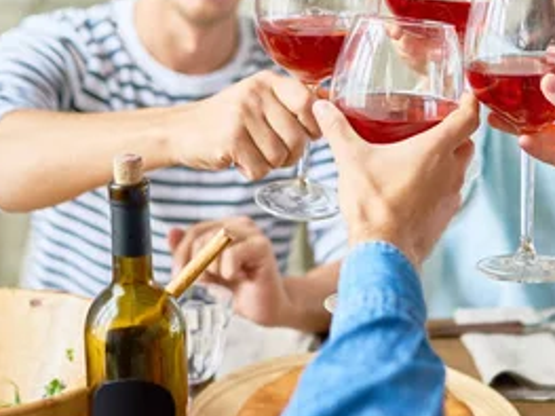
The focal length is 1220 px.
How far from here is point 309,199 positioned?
1.44 m

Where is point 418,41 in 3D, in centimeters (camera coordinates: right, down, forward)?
(14, -16, 120)

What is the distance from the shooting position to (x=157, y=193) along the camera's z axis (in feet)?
7.76

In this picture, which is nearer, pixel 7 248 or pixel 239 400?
pixel 239 400

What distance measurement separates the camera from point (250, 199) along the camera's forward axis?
7.88ft

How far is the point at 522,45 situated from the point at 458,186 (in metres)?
0.20

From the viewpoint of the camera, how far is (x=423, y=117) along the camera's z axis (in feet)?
4.06

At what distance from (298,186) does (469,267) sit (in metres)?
1.13

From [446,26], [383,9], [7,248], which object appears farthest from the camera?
[7,248]

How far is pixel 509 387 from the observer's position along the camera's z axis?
5.49 feet

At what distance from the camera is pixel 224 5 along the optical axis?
2.29 m

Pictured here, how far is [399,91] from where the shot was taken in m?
1.22

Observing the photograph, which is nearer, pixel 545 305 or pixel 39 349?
pixel 39 349

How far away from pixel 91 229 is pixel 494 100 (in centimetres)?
119

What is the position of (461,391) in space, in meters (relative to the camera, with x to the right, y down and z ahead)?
(0.24, 0.24, 1.62)

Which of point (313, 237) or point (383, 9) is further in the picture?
point (313, 237)

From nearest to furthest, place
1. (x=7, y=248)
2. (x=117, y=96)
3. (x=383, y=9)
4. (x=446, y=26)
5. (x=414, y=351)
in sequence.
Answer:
1. (x=414, y=351)
2. (x=446, y=26)
3. (x=383, y=9)
4. (x=117, y=96)
5. (x=7, y=248)

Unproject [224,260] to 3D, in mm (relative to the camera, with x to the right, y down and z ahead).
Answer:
(-80, 80, 1866)

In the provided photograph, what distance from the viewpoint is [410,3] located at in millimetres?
1411

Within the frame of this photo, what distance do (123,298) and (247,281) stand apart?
2.20 ft

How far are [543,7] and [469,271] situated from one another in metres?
1.35

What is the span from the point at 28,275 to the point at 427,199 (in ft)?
5.39

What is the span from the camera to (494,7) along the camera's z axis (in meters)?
1.24
